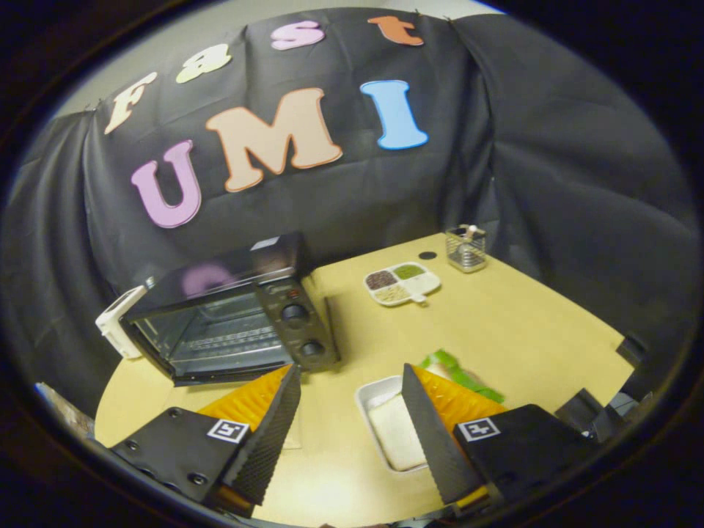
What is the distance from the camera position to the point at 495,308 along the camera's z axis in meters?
0.383

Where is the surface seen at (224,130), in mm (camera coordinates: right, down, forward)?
(-383, -467, 537)

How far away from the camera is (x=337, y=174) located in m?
0.663

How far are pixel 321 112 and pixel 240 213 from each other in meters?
0.429

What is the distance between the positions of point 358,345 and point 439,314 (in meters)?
0.161

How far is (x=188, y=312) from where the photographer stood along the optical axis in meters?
0.442

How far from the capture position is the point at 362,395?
23.9cm

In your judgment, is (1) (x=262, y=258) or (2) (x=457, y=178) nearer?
(1) (x=262, y=258)

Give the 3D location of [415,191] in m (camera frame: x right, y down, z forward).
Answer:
(0.199, -0.266, 0.710)

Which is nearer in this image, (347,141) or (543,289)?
(543,289)

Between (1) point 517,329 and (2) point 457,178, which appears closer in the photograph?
(1) point 517,329

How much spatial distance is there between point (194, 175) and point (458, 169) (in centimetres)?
86.2

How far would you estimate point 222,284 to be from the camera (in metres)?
0.278

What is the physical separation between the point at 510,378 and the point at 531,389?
0.039 metres

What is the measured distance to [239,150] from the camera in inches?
22.79

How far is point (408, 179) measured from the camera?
69.1 cm

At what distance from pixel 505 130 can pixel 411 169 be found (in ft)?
1.466

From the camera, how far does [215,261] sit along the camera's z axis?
40.5 centimetres

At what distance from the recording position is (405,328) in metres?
0.398

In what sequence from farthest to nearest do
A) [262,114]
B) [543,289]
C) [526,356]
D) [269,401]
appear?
[262,114] > [543,289] > [526,356] > [269,401]

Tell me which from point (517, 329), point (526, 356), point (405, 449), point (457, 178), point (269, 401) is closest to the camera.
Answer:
point (269, 401)

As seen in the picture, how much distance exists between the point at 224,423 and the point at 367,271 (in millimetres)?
590

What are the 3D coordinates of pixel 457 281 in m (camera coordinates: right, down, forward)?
(0.235, 0.044, 0.495)
